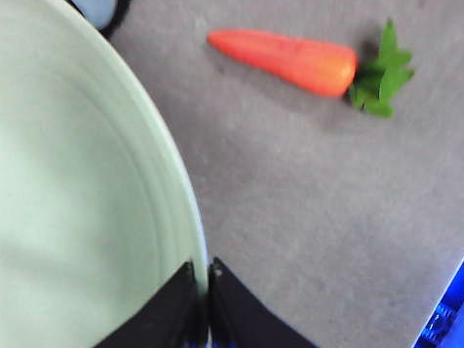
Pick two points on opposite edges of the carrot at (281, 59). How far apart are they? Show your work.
True size ≈ 13.0 cm
Endpoints: (213, 46), (354, 74)
Size in the image = √((354 - 213)² + (74 - 46)²) = 144 px
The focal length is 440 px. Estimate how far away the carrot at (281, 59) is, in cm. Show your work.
Distance from the camera = focal length × true size / size in the image = 440 × 13.0 / 144 = 39.7 cm
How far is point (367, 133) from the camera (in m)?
0.375
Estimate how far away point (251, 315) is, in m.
0.095
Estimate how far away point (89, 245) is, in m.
0.172
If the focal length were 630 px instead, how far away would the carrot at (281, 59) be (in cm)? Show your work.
Distance from the camera = focal length × true size / size in the image = 630 × 13.0 / 144 = 56.9 cm
